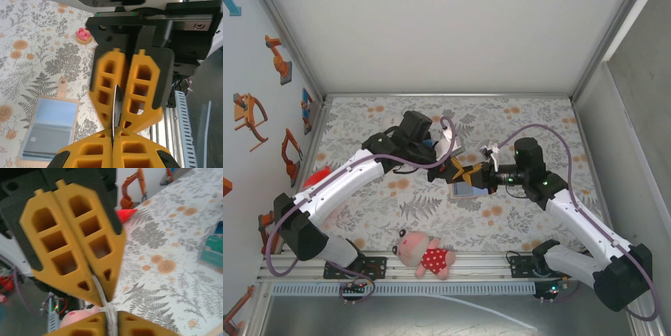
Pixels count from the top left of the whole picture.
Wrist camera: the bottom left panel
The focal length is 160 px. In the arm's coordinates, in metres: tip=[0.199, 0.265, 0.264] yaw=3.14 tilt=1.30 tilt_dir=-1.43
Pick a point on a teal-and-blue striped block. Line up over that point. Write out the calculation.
Teal-and-blue striped block: at (221, 245)
Where the gripper would land: (112, 319)
Error right in the picture ≈ 0.155 m
Error up in the picture ≈ 0.213 m
Picture right, in the arm's axes = (cos(yaw), sin(yaw)) = (cos(3.14), sin(3.14)) = (-1.000, 0.002)
Picture up, in the arm's axes = (-sin(yaw), cos(yaw)) = (-0.002, -1.000)
Move = error right * picture right + error up * picture up = 0.155 * (-1.000, 0.002) + 0.213 * (-0.002, -1.000) = (-0.155, -0.213) m
Target = tip + move = (0.199, 0.265) + (-0.155, -0.213) = (0.044, 0.052) m
Distance to move = sqrt((-0.155)^2 + (-0.213)^2) = 0.263 m
Lined up before the move (within 0.02 m)? 0.263 >= 0.02, so no
